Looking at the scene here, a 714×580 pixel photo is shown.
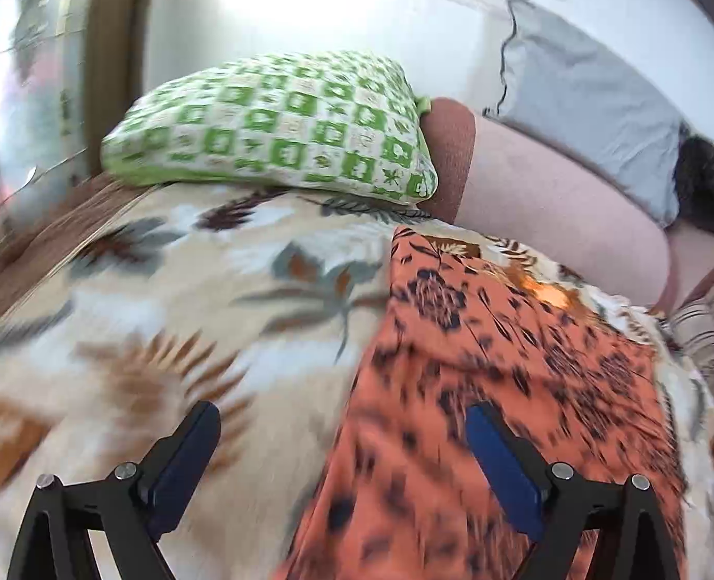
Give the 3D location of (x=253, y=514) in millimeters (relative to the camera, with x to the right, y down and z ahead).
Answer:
(-64, 140, 155)

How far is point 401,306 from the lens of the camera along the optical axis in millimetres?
310

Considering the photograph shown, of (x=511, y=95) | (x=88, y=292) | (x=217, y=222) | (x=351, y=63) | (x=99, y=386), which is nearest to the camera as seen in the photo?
(x=99, y=386)

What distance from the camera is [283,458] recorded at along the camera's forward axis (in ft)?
0.637

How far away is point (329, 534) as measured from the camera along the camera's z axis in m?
0.146

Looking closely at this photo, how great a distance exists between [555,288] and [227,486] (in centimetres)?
53.6

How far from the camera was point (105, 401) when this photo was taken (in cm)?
17.9

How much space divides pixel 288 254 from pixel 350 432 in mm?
236

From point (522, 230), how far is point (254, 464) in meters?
0.623

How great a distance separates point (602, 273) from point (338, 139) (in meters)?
0.642

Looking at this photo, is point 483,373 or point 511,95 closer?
point 483,373

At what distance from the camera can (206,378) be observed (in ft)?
0.742

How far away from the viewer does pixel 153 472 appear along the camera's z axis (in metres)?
0.061

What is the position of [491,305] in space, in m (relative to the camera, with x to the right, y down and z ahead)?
(0.165, 0.017, 0.366)

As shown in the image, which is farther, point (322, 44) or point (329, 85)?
point (322, 44)

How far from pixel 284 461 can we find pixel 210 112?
1.502 ft

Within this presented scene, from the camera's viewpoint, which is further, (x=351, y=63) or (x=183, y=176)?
(x=351, y=63)

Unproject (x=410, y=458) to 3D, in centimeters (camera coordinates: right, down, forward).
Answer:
(3.9, 11.5, 19.6)

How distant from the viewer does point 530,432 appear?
0.776ft

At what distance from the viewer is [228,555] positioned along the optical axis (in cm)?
12.9

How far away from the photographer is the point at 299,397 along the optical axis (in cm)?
23.8

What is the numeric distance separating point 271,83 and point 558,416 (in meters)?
0.593

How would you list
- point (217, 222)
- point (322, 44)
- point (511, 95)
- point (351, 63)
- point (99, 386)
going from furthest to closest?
1. point (322, 44)
2. point (511, 95)
3. point (351, 63)
4. point (217, 222)
5. point (99, 386)
